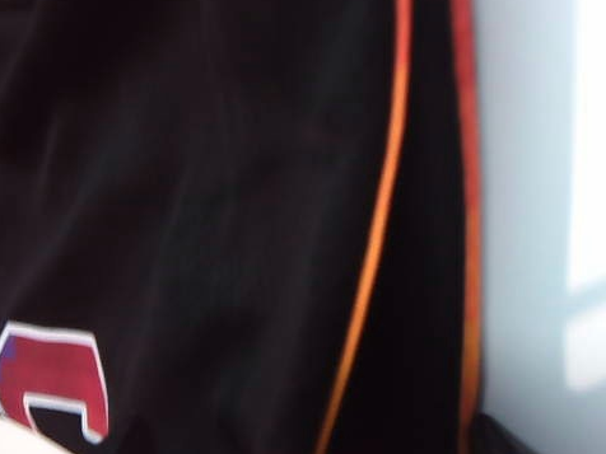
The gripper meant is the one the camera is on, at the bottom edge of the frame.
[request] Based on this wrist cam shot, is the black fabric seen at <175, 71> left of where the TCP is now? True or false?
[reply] true
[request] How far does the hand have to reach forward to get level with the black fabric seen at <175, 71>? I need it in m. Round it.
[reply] 0.08 m
